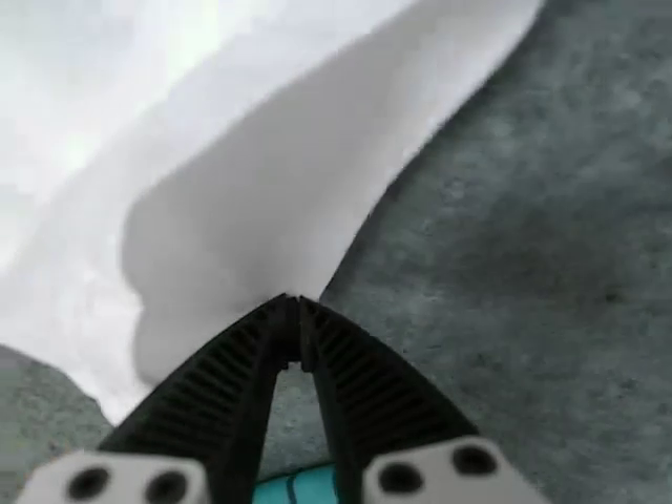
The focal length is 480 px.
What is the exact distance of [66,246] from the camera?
14.1 centimetres

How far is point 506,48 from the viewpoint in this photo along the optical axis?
101mm

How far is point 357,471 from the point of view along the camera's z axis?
0.076m

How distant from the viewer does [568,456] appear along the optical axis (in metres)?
0.167

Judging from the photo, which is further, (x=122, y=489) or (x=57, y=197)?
(x=57, y=197)

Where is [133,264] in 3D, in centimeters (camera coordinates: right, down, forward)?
(-5.7, 0.6, 13.8)

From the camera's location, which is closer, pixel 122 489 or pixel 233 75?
pixel 122 489

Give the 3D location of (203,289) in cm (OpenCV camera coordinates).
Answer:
(-3.8, 1.3, 14.1)

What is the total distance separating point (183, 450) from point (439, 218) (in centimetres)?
8.0

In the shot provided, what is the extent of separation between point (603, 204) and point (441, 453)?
0.078m

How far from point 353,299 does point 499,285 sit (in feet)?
0.136

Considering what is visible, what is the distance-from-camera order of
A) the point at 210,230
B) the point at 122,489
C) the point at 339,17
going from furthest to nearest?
the point at 210,230 → the point at 339,17 → the point at 122,489

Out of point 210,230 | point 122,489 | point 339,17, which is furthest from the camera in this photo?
point 210,230

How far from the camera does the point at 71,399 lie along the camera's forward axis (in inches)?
7.27

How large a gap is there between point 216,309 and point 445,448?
0.086 meters

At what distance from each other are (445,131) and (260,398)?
0.241ft

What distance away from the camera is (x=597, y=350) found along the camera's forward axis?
141 mm

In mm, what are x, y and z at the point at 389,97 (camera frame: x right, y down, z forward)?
(13, -34, 109)

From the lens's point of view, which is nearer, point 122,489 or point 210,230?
point 122,489

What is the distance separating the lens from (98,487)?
0.072 m

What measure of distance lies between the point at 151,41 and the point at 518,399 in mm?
147

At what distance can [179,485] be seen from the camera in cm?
7.3

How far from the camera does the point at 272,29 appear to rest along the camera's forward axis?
0.103 meters
